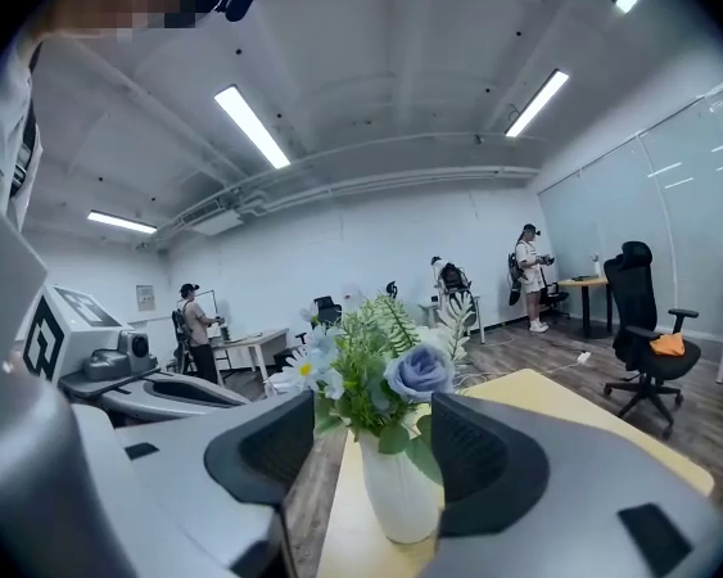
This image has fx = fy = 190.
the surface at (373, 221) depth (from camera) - 3.6 m
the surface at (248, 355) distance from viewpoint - 3.6 m
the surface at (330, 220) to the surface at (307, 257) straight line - 0.8 m
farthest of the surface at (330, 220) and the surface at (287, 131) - The surface at (330, 220)
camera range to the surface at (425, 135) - 2.4 m
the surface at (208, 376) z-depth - 2.4 m
